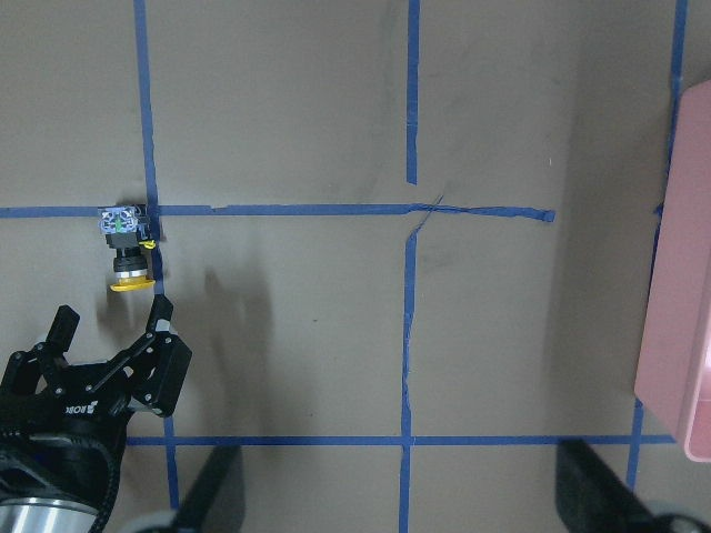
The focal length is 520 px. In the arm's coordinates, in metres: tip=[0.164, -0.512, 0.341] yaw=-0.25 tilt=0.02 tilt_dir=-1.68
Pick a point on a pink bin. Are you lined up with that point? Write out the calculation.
Pink bin: pixel (672, 385)
Going straight down, the gripper lands at: (372, 285)
Gap right in the picture: about 0.255 m
Gap up in the picture: about -0.085 m
Picture right, in the arm's axes = (cos(yaw), sin(yaw)) = (cos(-0.25), sin(-0.25)) = (0.969, -0.247)
Picture up, in the arm's axes = (-sin(yaw), cos(yaw)) = (0.247, 0.969)
Move = gap right * picture right + gap up * picture up = 0.255 * (0.969, -0.247) + (-0.085) * (0.247, 0.969) = (0.226, -0.145) m
Target = tip + move = (0.164, -0.512) + (0.226, -0.145) = (0.390, -0.657) m
Distance to move = sqrt(0.226^2 + (-0.145)^2) = 0.269 m
Lined up (within 0.02 m)? 0.269 >= 0.02, so no
